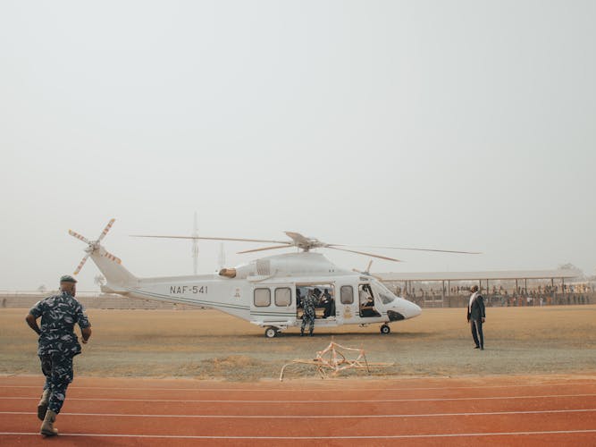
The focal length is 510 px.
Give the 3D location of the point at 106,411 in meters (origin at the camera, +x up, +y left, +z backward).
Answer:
(-2.84, 2.89, -7.62)

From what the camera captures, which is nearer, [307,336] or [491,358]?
[491,358]

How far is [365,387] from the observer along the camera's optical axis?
30.6 feet

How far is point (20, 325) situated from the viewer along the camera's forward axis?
26.7m

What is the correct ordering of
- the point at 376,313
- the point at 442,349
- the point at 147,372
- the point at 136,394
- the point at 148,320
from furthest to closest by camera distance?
the point at 148,320
the point at 376,313
the point at 442,349
the point at 147,372
the point at 136,394

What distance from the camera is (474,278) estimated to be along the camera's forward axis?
5955cm

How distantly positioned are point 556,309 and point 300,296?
29461 millimetres

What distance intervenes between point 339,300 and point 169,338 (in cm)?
715

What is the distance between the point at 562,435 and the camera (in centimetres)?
615

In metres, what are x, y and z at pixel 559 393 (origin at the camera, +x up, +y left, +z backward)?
(-2.81, -4.31, -8.41)

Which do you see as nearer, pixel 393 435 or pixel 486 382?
pixel 393 435

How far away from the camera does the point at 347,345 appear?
1716 cm

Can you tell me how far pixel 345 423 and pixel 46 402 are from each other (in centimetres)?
387

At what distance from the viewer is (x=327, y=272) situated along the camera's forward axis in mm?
21233

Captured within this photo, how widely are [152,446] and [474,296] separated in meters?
11.7

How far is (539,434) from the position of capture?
623 centimetres

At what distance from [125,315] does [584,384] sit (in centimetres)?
4356

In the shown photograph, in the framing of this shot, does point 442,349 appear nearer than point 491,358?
No

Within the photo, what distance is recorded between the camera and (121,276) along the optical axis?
21.8m

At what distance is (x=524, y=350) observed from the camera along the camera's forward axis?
1443cm

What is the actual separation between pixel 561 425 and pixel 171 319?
34070 millimetres

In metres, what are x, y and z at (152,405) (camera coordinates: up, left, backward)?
(-2.89, 2.31, -8.01)

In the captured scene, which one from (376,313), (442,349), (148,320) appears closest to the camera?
(442,349)
